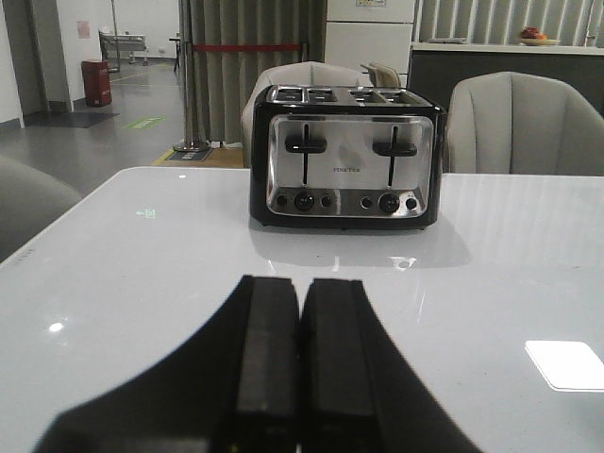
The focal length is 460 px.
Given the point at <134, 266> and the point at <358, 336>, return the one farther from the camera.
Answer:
point at <134, 266>
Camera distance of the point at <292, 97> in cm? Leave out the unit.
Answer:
64.8
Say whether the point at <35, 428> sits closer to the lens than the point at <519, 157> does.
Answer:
Yep.
